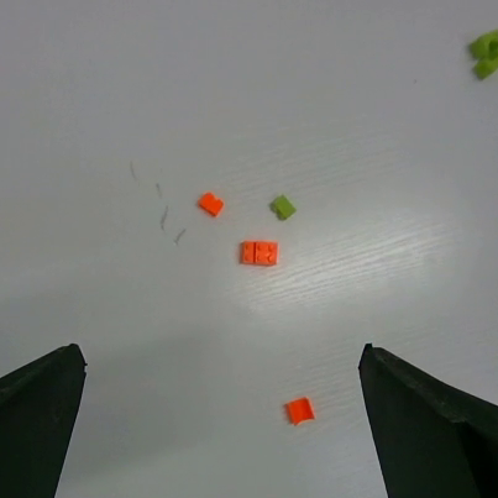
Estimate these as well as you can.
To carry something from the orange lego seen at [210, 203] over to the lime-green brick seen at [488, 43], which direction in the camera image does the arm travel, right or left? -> right
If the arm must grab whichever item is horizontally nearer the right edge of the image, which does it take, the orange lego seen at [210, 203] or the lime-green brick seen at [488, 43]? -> the lime-green brick
